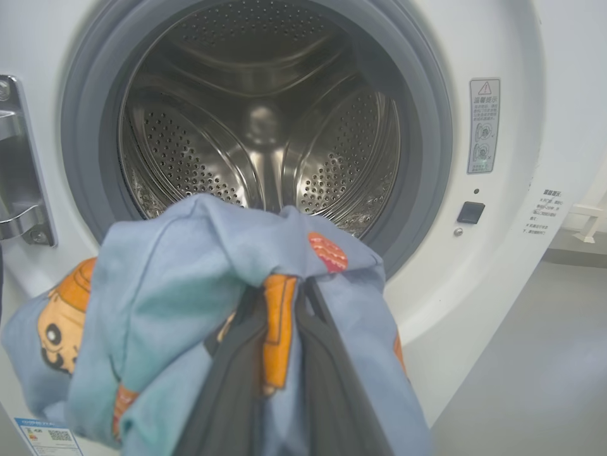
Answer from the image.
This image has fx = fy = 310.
Query: Distance from camera: which is greater, point (22,18) or point (468,121)? Answer in JSON.
Result: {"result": "point (468,121)"}
Query: Say the depth of point (436,130). Give it in m. Answer in JSON.
Result: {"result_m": 0.265}
Query: From the camera, how far is point (548,33) in m? Answer in JSON.
Result: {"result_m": 0.222}
Query: How far off is point (459,111) from whoever took this picture in m? Answer in JSON.
Result: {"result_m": 0.263}
